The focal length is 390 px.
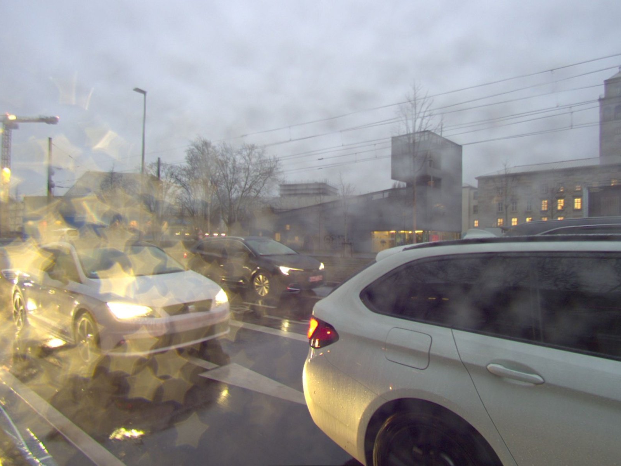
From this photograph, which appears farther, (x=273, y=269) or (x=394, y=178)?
(x=394, y=178)

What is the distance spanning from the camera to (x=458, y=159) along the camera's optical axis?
48.5 m

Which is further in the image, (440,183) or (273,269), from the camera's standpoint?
(440,183)

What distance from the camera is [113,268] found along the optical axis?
20.4 feet

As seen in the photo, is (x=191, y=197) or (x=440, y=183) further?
(x=191, y=197)

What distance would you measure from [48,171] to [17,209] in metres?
6.06

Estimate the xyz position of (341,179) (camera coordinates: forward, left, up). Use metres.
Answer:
(26.34, -2.14, 3.57)

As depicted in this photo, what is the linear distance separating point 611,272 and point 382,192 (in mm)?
45419

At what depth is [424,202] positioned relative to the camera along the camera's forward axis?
4251 centimetres

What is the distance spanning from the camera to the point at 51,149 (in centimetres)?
3473

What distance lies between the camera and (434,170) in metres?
43.5

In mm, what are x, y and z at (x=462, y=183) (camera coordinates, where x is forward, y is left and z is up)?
(49014, -19403, 6152)

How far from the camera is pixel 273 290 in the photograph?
29.5 feet

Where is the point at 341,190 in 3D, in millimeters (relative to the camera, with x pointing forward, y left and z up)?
(26125, -2095, 2753)

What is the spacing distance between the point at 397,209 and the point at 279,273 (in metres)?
37.8

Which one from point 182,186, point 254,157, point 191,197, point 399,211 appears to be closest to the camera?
point 399,211

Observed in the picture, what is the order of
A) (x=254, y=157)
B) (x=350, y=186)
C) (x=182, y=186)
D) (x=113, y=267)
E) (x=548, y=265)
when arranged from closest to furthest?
(x=548, y=265) → (x=113, y=267) → (x=350, y=186) → (x=182, y=186) → (x=254, y=157)

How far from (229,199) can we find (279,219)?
70.6ft

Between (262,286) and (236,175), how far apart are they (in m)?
65.0

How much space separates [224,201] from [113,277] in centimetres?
6315

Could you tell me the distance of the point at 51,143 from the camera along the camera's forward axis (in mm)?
34570

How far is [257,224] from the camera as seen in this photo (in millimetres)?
62650

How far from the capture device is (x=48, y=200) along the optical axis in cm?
3443
